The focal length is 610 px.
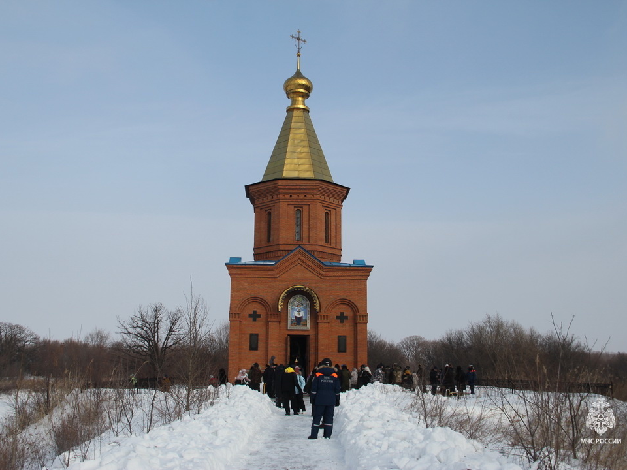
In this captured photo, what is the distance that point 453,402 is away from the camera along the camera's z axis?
1571 centimetres

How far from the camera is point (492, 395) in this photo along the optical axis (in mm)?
17917

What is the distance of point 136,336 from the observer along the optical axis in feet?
107

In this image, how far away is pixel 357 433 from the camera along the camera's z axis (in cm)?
859

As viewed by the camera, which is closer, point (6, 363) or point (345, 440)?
point (345, 440)

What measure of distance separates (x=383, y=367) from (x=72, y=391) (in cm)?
1329

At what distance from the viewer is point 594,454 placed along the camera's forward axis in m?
6.54

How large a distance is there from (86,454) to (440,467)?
427 centimetres

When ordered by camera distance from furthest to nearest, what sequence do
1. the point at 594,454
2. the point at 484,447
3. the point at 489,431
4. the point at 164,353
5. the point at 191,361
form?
the point at 164,353, the point at 191,361, the point at 489,431, the point at 484,447, the point at 594,454

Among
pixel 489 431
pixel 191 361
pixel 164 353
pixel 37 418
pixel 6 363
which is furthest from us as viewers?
pixel 6 363

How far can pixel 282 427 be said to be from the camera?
1120 centimetres

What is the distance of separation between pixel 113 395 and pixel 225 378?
346 inches

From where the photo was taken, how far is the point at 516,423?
9.52 metres

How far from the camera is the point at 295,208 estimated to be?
2501 cm

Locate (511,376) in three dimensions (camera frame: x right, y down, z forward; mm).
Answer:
(3654, 2620, 11243)

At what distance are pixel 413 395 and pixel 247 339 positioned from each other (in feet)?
28.6

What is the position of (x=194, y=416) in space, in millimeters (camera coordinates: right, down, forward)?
(-2057, 3144, 10517)

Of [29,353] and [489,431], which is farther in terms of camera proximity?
[29,353]

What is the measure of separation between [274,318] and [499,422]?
43.8ft

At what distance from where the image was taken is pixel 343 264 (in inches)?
916

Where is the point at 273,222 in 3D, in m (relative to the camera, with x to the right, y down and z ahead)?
(-1.63, -0.52, 25.06)

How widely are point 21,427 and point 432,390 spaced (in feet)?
32.6

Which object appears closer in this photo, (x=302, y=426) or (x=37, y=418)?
(x=302, y=426)
